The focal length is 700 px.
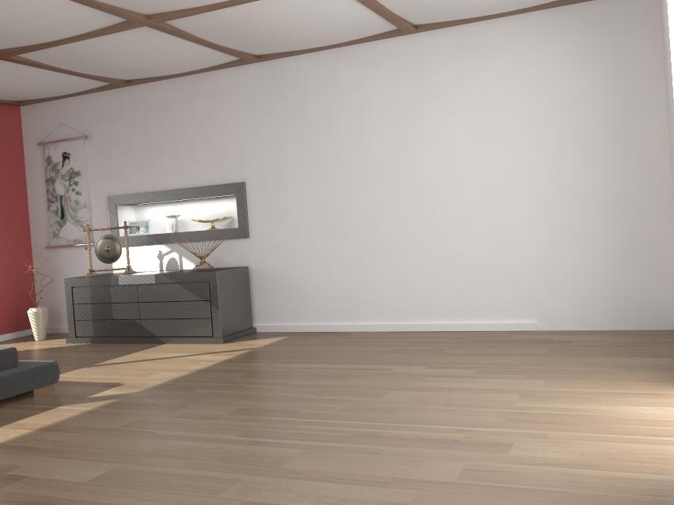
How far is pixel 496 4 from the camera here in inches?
184

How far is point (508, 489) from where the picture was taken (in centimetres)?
235

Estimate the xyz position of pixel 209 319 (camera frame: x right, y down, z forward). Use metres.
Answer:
(-1.08, 0.57, 5.94)

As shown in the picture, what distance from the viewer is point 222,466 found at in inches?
111

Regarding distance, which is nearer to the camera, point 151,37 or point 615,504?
point 615,504

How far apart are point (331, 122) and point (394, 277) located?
142 cm

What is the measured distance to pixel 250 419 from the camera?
3.48m

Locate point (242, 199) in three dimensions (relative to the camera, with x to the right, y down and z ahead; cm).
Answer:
(-86, -48, 636)

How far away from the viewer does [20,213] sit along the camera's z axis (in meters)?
7.41

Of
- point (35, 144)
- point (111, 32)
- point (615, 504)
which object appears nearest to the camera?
point (615, 504)

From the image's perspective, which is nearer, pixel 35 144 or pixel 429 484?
pixel 429 484

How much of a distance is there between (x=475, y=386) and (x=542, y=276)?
6.02ft

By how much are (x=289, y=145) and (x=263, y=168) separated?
0.33 m

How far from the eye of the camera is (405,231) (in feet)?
18.9

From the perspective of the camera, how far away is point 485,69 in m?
5.39

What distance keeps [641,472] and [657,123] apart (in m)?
3.25

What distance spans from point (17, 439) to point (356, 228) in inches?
127

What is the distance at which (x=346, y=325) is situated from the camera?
6.02m

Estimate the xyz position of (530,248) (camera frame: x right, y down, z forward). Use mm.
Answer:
(1480, -31, 5346)

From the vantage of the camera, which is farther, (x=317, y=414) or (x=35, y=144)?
(x=35, y=144)

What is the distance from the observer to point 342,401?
12.1 ft

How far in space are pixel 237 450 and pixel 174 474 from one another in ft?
1.04

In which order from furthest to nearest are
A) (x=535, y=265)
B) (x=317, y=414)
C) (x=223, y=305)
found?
(x=223, y=305) → (x=535, y=265) → (x=317, y=414)
